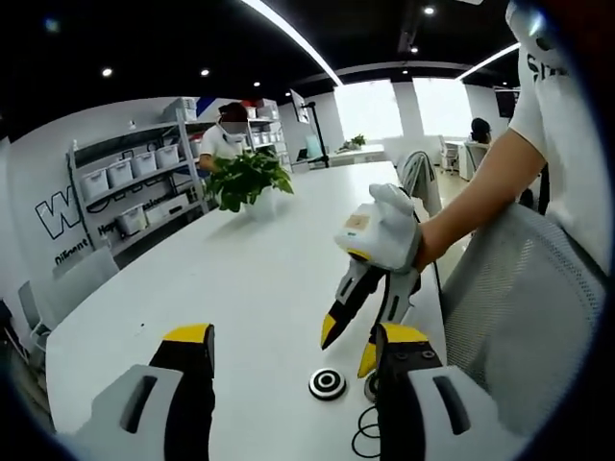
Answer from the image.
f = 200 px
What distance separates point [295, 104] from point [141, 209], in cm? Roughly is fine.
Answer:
Just about 199 centimetres.
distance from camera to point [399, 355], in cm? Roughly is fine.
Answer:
Looks like 7 centimetres.
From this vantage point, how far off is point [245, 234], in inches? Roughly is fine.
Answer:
29 inches.
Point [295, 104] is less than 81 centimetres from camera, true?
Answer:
No.
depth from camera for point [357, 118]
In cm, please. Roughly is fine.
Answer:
483 centimetres, roughly.
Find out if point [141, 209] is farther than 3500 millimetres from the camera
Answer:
No.
